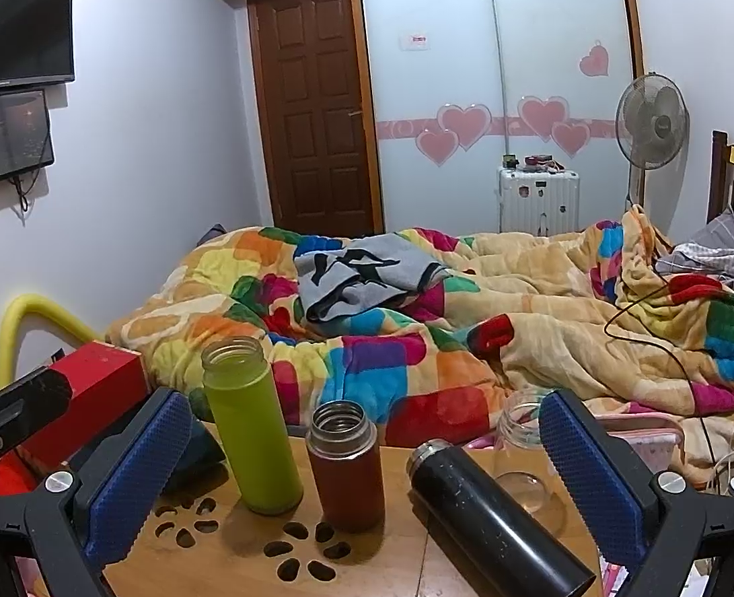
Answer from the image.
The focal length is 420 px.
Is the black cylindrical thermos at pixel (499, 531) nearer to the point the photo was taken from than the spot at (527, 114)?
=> yes
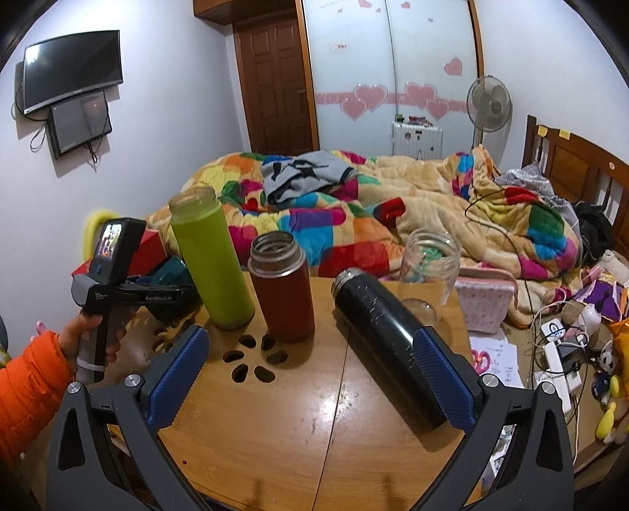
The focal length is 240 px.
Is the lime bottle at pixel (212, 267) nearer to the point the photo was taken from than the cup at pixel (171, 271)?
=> yes
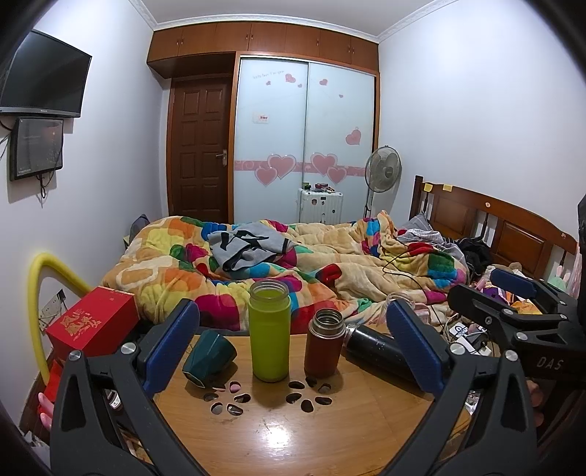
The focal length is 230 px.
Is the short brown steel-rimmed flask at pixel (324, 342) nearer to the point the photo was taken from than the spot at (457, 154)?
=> yes
